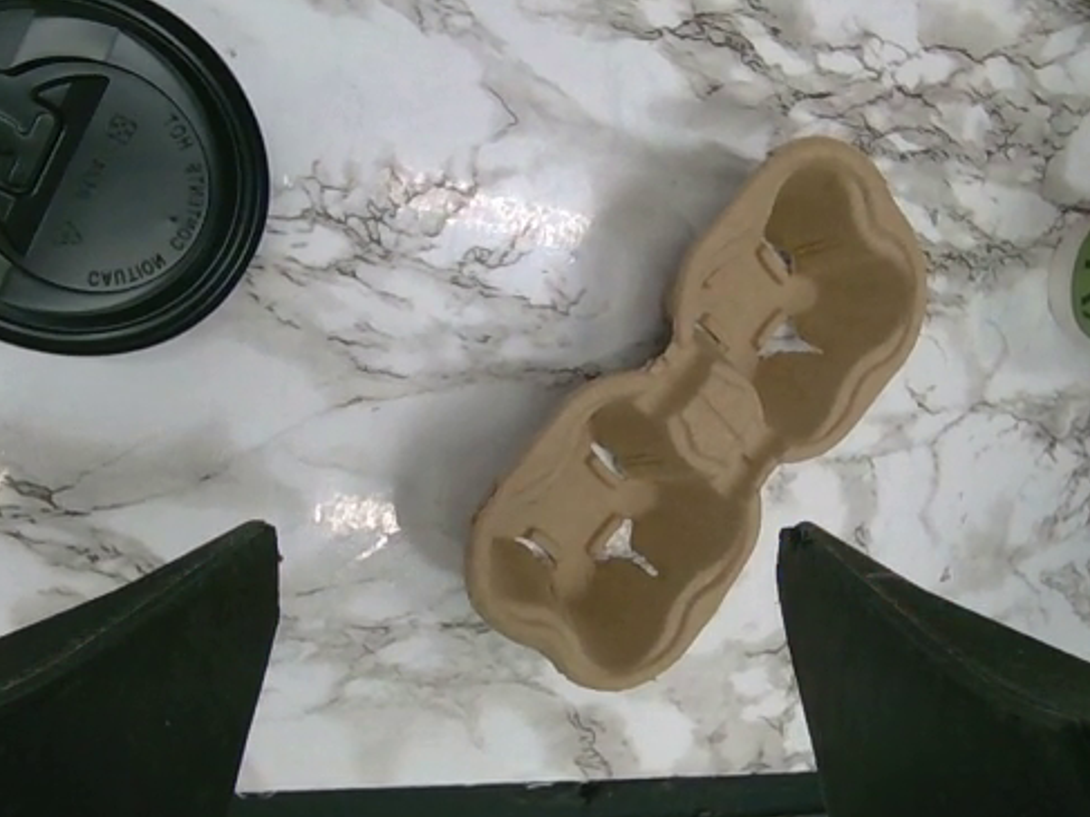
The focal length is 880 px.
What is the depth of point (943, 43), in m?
0.379
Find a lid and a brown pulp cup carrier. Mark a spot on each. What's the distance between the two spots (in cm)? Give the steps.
Lid: pixel (54, 153), depth ≈ 21.8 cm
Brown pulp cup carrier: pixel (612, 545), depth ≈ 35.5 cm
Offset in the image plane ≈ 18.7 cm
Depth offset = 35.5 − 21.8 = 13.7 cm
Distance = √(offset in the image plane² + depth offset²) = √(18.7² + 13.7²) = 23.2 cm
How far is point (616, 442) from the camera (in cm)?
33.4
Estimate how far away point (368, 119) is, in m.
0.280
